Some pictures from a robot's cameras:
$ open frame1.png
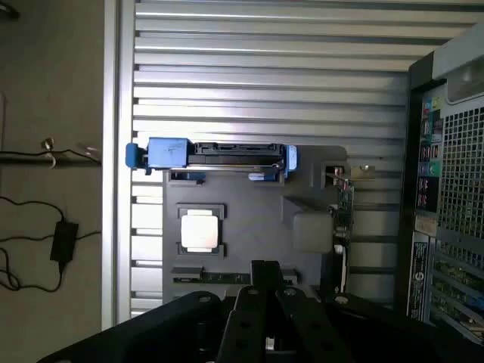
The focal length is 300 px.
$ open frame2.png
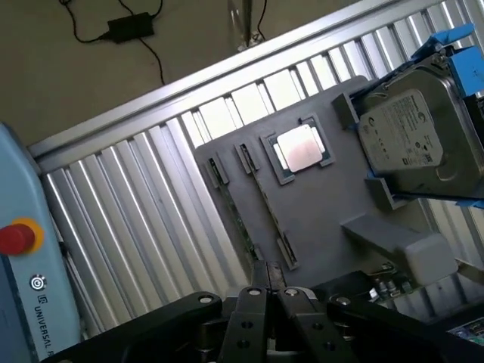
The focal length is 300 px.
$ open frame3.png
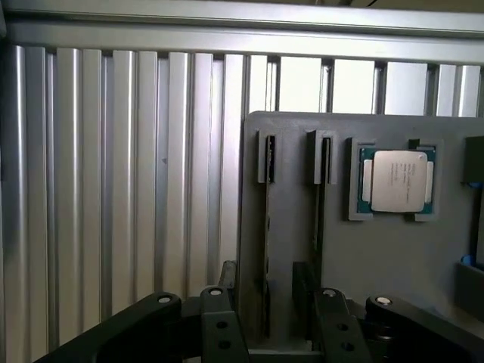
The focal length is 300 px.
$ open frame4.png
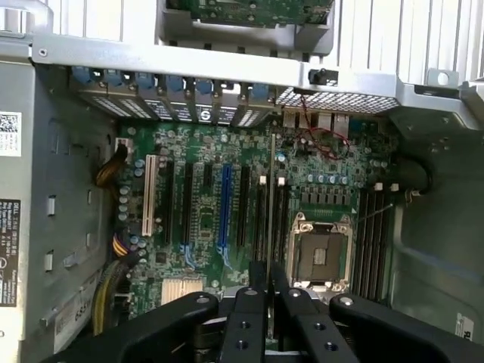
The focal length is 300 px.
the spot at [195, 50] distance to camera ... 178 mm
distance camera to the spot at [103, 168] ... 255 mm
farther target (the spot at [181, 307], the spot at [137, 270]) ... The spot at [137, 270]
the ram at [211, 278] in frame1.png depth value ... 346 mm
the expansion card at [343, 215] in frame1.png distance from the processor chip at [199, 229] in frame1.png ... 158 mm
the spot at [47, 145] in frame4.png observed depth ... 191 mm
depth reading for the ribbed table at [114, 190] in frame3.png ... 220 mm
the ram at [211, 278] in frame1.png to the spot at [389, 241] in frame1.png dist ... 221 mm
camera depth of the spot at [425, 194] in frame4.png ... 318 mm
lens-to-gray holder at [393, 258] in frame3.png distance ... 219 mm
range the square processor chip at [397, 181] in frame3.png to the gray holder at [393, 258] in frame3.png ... 60 mm
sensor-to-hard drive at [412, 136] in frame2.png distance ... 232 mm
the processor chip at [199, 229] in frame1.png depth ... 342 mm
